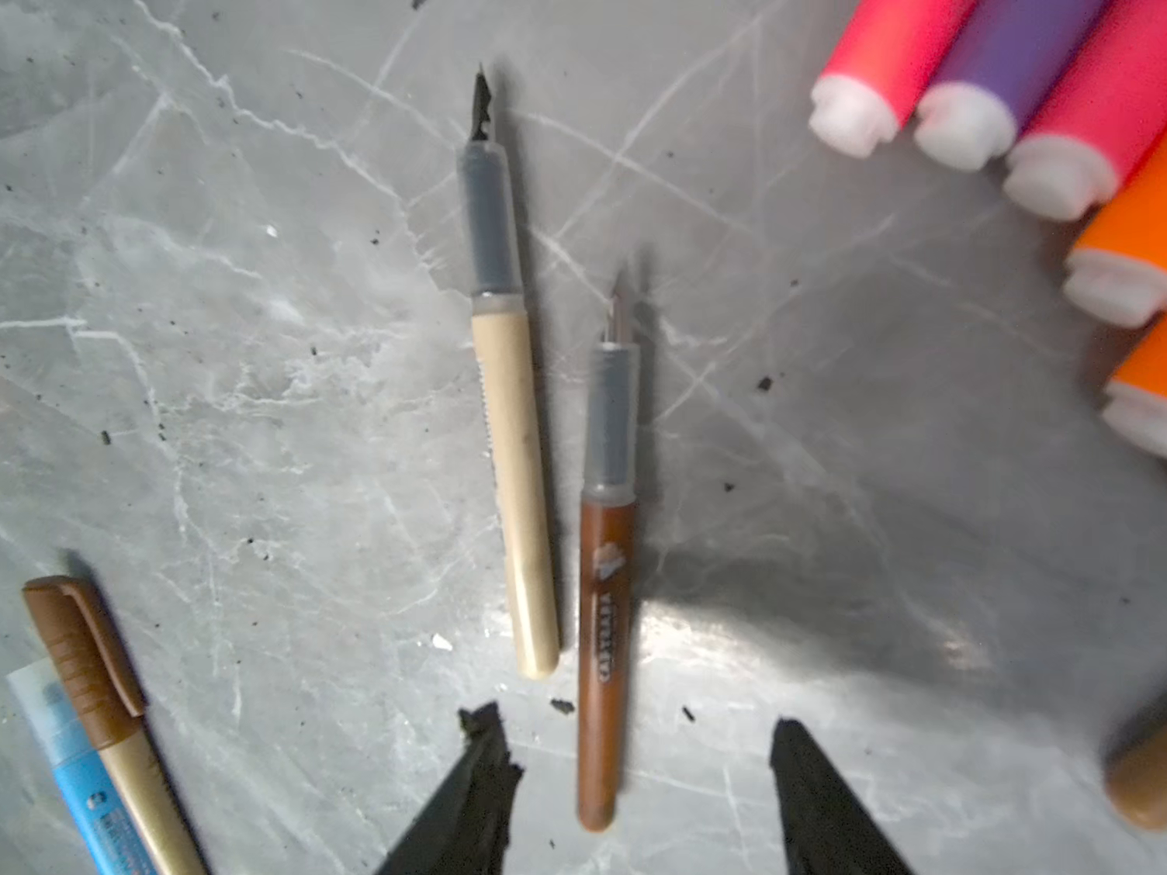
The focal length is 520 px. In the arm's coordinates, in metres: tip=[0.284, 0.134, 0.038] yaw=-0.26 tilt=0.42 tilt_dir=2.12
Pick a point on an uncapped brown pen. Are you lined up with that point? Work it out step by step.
Uncapped brown pen: at (604, 579)
Going straight down, the gripper lands at: (668, 661)
Gap right in the image ≈ -0.012 m
Gap up in the image ≈ 0.022 m
Image right, in the arm's axes = (cos(yaw), sin(yaw)) = (cos(-0.26), sin(-0.26)) = (0.966, -0.257)
Image up, in the arm's axes = (-sin(yaw), cos(yaw)) = (0.257, 0.966)
Move = gap right × image right + gap up × image up = -0.012 × (0.966, -0.257) + 0.022 × (0.257, 0.966) = (-0.006, 0.024) m
New position = tip + move = (0.284, 0.134) + (-0.006, 0.024) = (0.278, 0.158) m
Length of the move = √((-0.006)² + 0.024²) = 0.025 m
Lined up (within 0.02 m)? 0.025 ≥ 0.02, so no
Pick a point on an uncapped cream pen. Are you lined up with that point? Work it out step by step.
Uncapped cream pen: at (510, 484)
Going straight down, the gripper lands at: (668, 661)
Gap right in the image ≈ -0.035 m
Gap up in the image ≈ 0.039 m
Image right, in the arm's axes = (cos(yaw), sin(yaw)) = (cos(-0.26), sin(-0.26)) = (0.966, -0.257)
Image up, in the arm's axes = (-sin(yaw), cos(yaw)) = (0.257, 0.966)
Move = gap right × image right + gap up × image up = -0.035 × (0.966, -0.257) + 0.039 × (0.257, 0.966) = (-0.024, 0.047) m
New position = tip + move = (0.284, 0.134) + (-0.024, 0.047) = (0.260, 0.181) m
Length of the move = √((-0.024)² + 0.047²) = 0.053 m
Lined up (within 0.02 m)? 0.053 ≥ 0.02, so no
